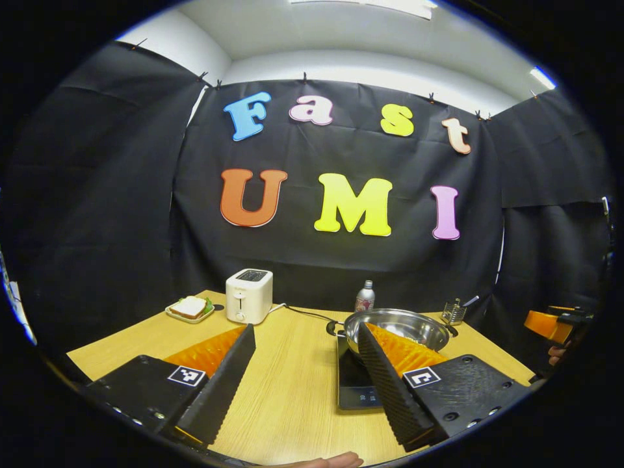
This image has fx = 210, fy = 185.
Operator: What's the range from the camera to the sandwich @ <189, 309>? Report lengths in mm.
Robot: 525 millimetres
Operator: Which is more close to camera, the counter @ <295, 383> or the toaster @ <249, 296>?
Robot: the counter
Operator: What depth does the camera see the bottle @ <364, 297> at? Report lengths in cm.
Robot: 60.5 centimetres
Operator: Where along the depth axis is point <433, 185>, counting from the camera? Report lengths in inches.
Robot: 34.8 inches
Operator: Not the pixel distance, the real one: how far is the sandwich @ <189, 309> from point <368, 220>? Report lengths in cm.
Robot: 80.8 centimetres
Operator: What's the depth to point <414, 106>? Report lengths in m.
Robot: 0.909 metres
